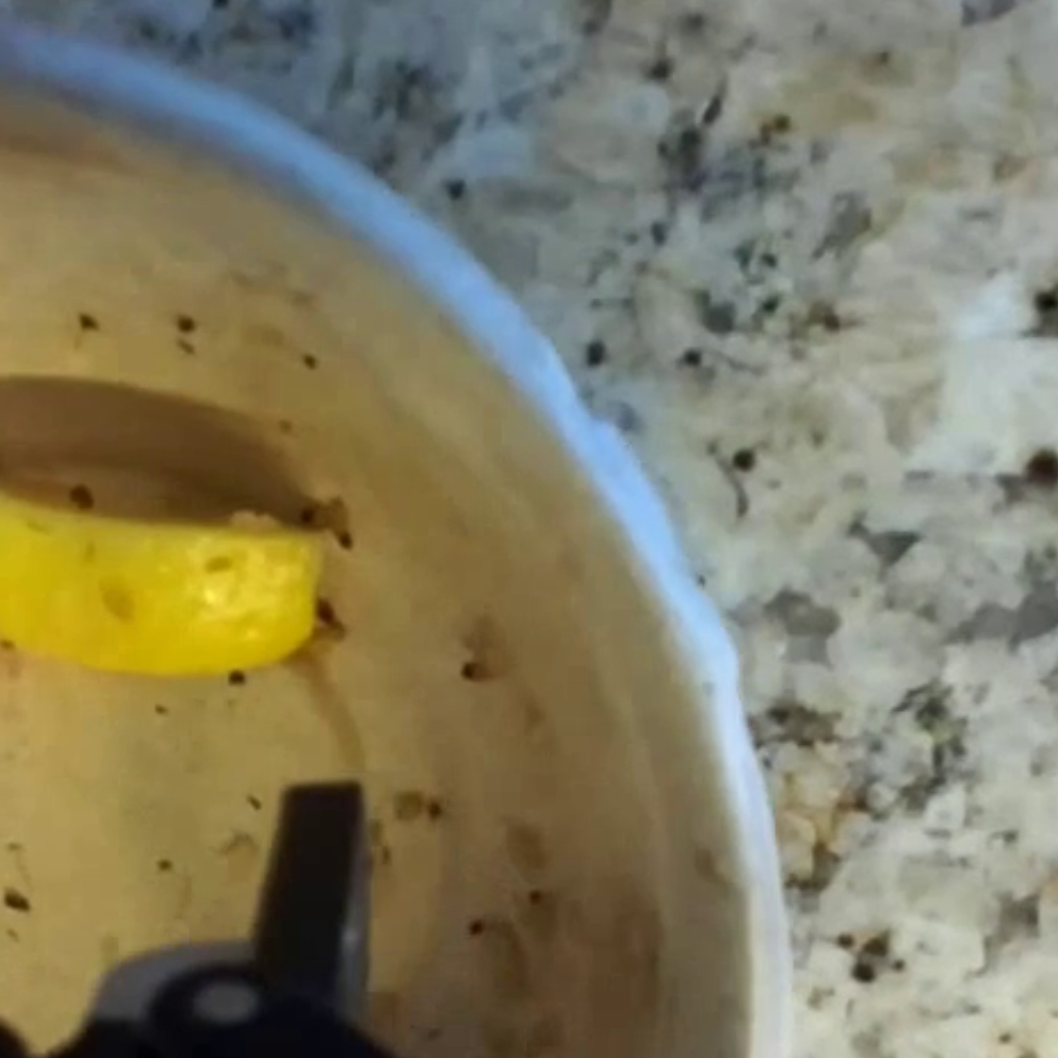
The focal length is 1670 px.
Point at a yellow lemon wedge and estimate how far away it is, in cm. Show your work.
Location: (133, 596)
Opposite edges: (103, 669), (125, 518)
Size in the image = sqrt((125 - 103)^2 + (669 - 518)^2) = 153 px
Real size ≈ 2.1 cm
Distance = focal length * real size / size in the image = 1670 * 2.1 / 153 = 22.9 cm
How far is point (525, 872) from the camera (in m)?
0.230
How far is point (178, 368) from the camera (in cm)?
21.9
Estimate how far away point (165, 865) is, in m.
0.250
